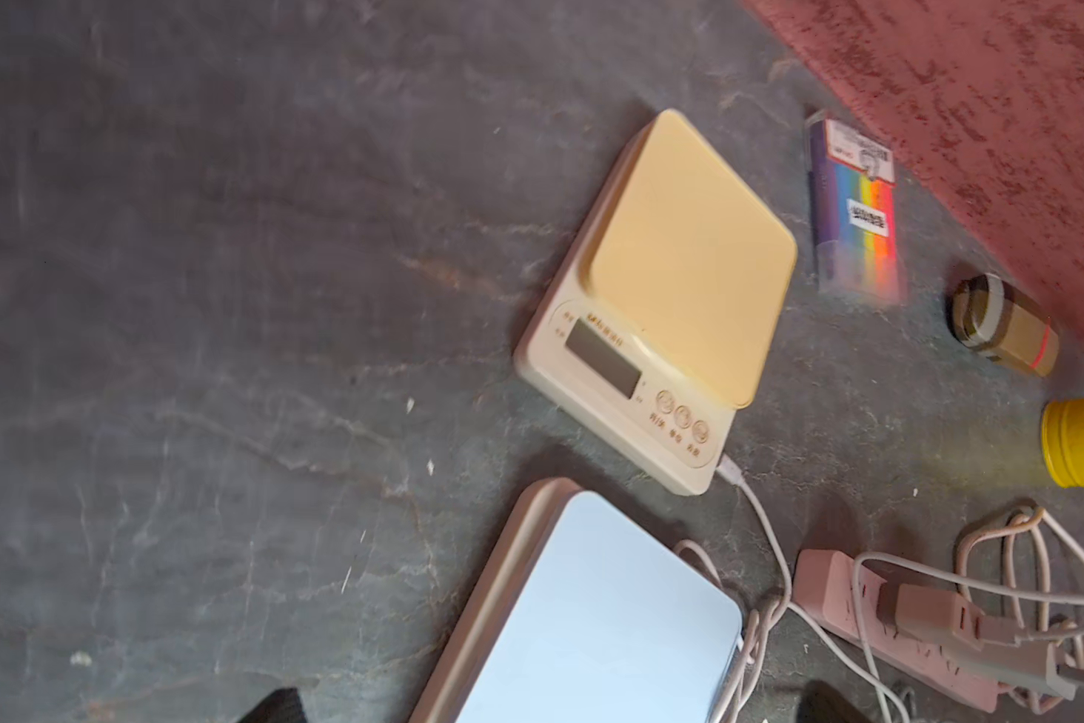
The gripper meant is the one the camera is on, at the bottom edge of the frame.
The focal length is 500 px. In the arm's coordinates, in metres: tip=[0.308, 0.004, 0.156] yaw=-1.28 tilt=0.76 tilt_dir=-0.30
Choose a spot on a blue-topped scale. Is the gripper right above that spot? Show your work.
Blue-topped scale: at (583, 678)
Spot straight below the gripper: (397, 592)
Gap right in the picture: about 0.078 m
Gap up in the picture: about -0.037 m
Picture right, in the arm's axes = (cos(yaw), sin(yaw)) = (cos(-1.28), sin(-1.28)) = (0.287, -0.958)
Picture up, in the arm's axes = (-sin(yaw), cos(yaw)) = (0.958, 0.287)
Move = gap right * picture right + gap up * picture up = 0.078 * (0.287, -0.958) + (-0.037) * (0.958, 0.287) = (-0.013, -0.085) m
Target = tip + move = (0.308, 0.004) + (-0.013, -0.085) = (0.295, -0.081) m
Length of the move = sqrt((-0.013)^2 + (-0.085)^2) = 0.086 m
Lined up (within 0.02 m)? 0.086 >= 0.02, so no
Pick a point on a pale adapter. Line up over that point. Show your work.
Pale adapter: at (937, 608)
Spot straight below the gripper: (397, 592)
Gap right in the picture: about 0.318 m
Gap up in the picture: about -0.025 m
Picture right, in the arm's axes = (cos(yaw), sin(yaw)) = (cos(-1.28), sin(-1.28)) = (0.287, -0.958)
Picture up, in the arm's axes = (-sin(yaw), cos(yaw)) = (0.958, 0.287)
Move = gap right * picture right + gap up * picture up = 0.318 * (0.287, -0.958) + (-0.025) * (0.958, 0.287) = (0.067, -0.312) m
Target = tip + move = (0.308, 0.004) + (0.067, -0.312) = (0.375, -0.308) m
Length of the move = sqrt(0.067^2 + (-0.312)^2) = 0.319 m
Lined up to begin with (within 0.02 m)? 0.319 >= 0.02, so no
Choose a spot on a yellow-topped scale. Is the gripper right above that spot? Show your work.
Yellow-topped scale: at (683, 294)
Spot straight below the gripper: (397, 592)
Gap right in the picture: about 0.142 m
Gap up in the picture: about 0.143 m
Picture right, in the arm's axes = (cos(yaw), sin(yaw)) = (cos(-1.28), sin(-1.28)) = (0.287, -0.958)
Picture up, in the arm's axes = (-sin(yaw), cos(yaw)) = (0.958, 0.287)
Move = gap right * picture right + gap up * picture up = 0.142 * (0.287, -0.958) + 0.143 * (0.958, 0.287) = (0.178, -0.095) m
Target = tip + move = (0.308, 0.004) + (0.178, -0.095) = (0.486, -0.091) m
Length of the move = sqrt(0.178^2 + (-0.095)^2) = 0.202 m
Lined up (within 0.02 m)? 0.202 >= 0.02, so no
